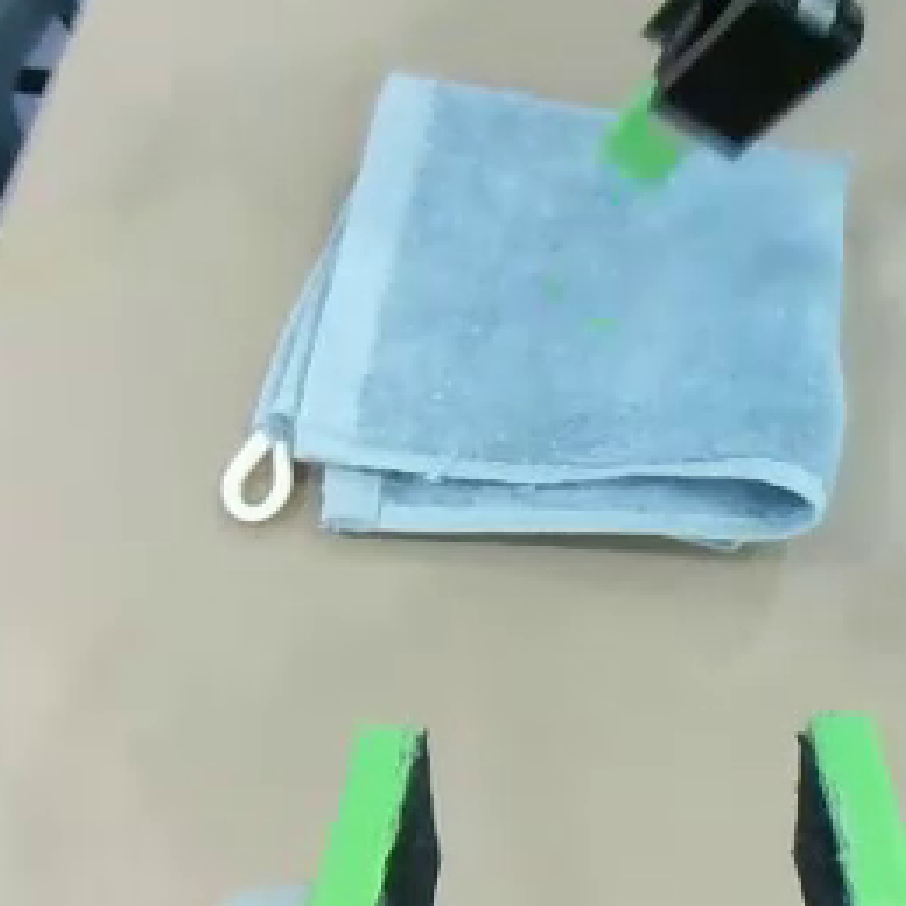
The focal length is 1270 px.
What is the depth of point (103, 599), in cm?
38.1
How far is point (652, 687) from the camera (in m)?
0.388
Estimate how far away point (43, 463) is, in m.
0.403
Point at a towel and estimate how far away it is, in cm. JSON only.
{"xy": [536, 341], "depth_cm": 44.8}
